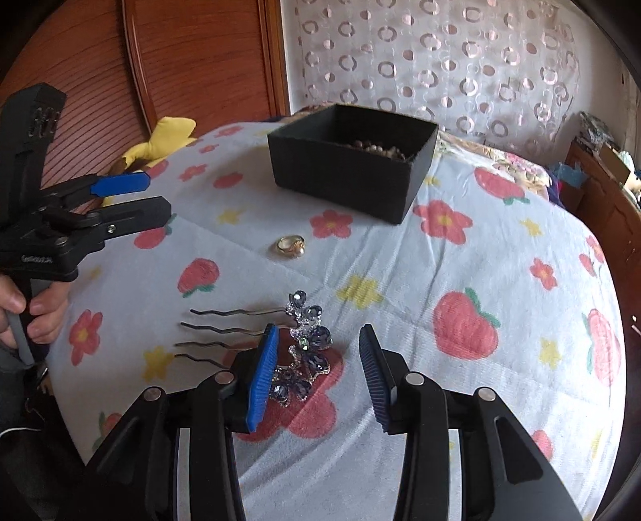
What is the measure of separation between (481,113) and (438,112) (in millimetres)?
352

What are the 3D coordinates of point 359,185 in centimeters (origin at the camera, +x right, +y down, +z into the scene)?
(3.1, -6.5, 18.1)

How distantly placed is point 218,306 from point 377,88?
2.104m

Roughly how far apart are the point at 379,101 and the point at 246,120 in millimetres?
1227

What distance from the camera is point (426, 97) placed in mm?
1425

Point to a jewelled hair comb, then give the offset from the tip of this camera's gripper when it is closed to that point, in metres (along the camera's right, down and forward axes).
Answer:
(306, 341), offset (-0.007, -0.002, -0.013)

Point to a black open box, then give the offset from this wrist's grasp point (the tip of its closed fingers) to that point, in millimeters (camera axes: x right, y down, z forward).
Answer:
(341, 172), offset (16, -113, 52)

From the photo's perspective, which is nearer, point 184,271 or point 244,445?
point 244,445

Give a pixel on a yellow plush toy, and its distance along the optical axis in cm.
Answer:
(168, 136), 51.6 cm

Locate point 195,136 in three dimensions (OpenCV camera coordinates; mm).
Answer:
(-502, -541, 802)

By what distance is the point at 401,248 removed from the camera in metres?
0.174

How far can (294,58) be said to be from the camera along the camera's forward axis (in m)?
1.573

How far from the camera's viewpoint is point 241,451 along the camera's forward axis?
3.76 inches

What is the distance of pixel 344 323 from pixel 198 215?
0.566 feet

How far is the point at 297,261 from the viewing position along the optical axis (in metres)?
0.171

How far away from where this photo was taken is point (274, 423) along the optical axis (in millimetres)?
106

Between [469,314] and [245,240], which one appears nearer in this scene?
[469,314]

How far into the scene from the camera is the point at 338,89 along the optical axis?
1691 millimetres

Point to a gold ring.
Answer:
[292, 244]

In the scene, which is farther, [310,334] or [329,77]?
[329,77]

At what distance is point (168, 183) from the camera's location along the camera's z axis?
0.272 metres
